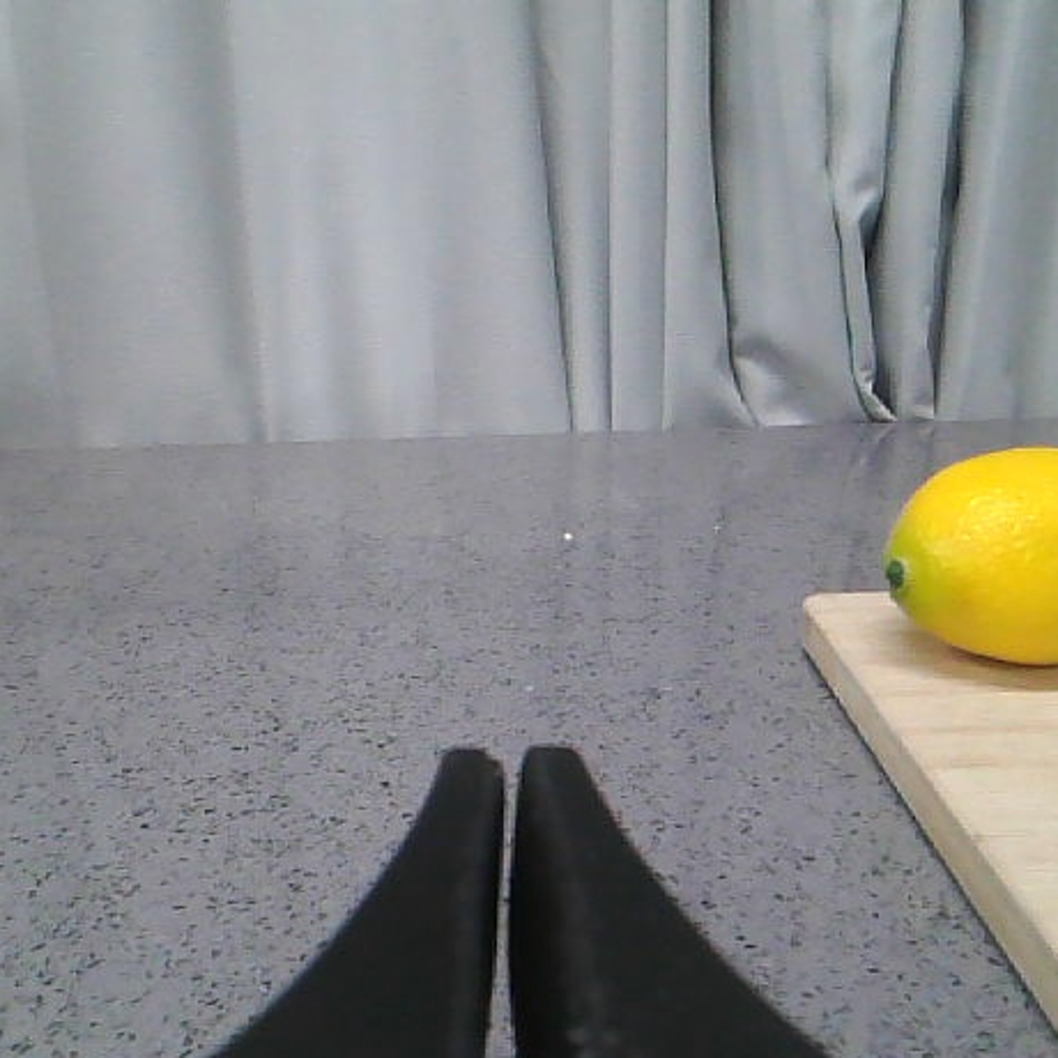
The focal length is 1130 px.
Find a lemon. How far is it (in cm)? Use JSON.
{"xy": [1029, 553], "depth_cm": 31.5}
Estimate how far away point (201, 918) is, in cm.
26.9
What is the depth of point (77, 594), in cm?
47.2
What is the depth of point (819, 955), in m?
0.251
